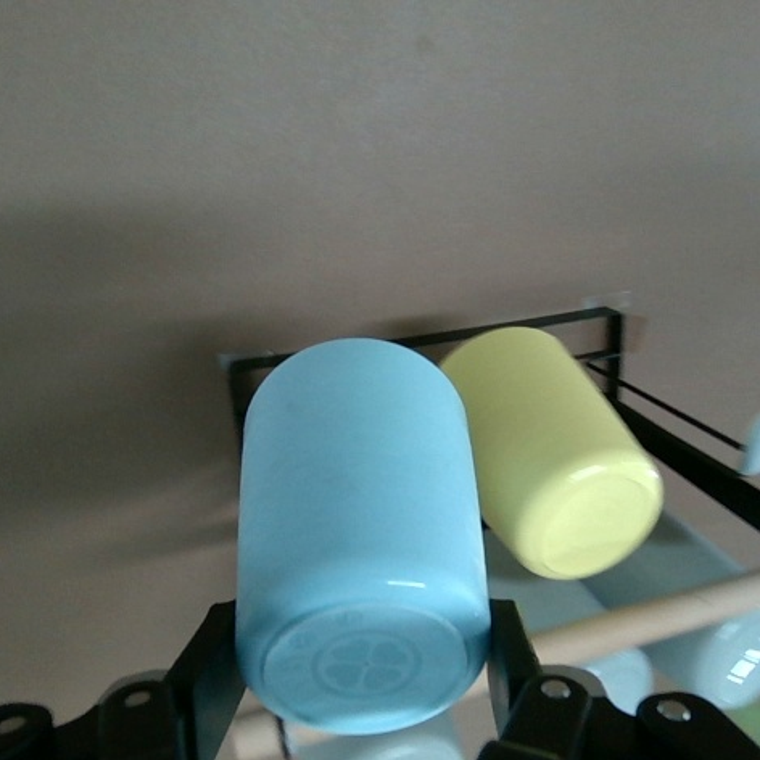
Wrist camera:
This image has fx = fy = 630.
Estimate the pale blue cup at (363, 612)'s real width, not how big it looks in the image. 6 centimetres
